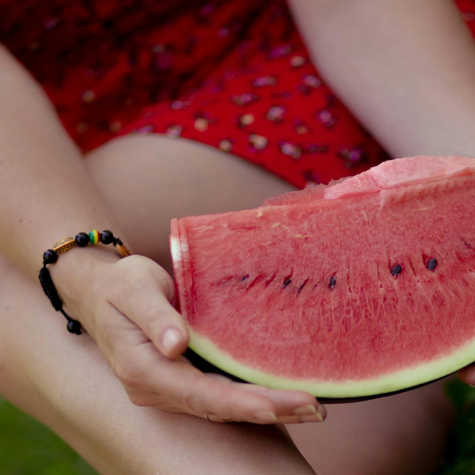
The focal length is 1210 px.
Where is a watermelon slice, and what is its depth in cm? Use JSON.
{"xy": [367, 275], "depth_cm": 76.3}
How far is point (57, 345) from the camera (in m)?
0.789
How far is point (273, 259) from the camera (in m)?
0.761
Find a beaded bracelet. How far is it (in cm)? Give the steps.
Position in the image: (65, 248)
Edges: (51, 303), (95, 229)
Apparent size = sqrt((95 - 51)**2 + (303 - 229)**2) = 86 px
Physical size ~ 5.4 cm
Depth = focal length * physical size / apparent size = 1210 * 5.4 / 86 = 76.0 cm
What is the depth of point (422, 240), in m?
0.773
